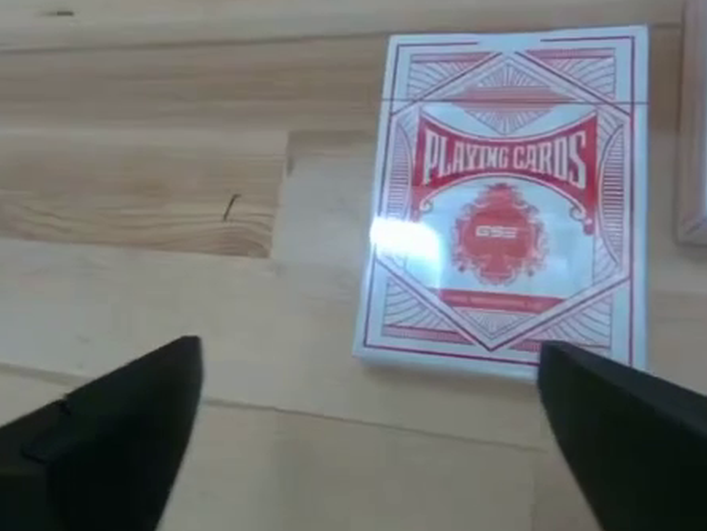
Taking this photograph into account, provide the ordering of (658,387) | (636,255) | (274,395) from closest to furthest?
1. (658,387)
2. (636,255)
3. (274,395)

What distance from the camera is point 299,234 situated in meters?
0.160

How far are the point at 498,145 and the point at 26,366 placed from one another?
0.166 meters

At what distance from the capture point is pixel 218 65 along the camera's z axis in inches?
7.13

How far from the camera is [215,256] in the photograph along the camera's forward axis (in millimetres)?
164

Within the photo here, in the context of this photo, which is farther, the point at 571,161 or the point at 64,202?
the point at 64,202

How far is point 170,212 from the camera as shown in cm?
17.1

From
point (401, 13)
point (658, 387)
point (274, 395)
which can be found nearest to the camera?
point (658, 387)

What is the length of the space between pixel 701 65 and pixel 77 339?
198 mm

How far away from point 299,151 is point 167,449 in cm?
10.6

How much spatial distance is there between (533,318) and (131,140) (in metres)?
0.147

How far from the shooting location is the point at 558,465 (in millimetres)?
132

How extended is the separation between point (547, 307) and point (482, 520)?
5.7cm

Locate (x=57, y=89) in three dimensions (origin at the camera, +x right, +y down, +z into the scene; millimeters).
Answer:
(-115, -68, 194)

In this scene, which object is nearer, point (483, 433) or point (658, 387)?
point (658, 387)

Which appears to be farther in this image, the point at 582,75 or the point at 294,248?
the point at 294,248

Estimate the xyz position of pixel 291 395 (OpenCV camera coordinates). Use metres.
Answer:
(-0.018, 0.038, 0.149)

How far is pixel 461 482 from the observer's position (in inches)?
5.31

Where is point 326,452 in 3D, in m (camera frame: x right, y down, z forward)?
(-0.008, 0.052, 0.143)

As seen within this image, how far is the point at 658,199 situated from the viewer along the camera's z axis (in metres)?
0.141

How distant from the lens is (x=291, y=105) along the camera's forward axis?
0.171 m

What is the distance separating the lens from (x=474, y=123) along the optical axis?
0.138 metres
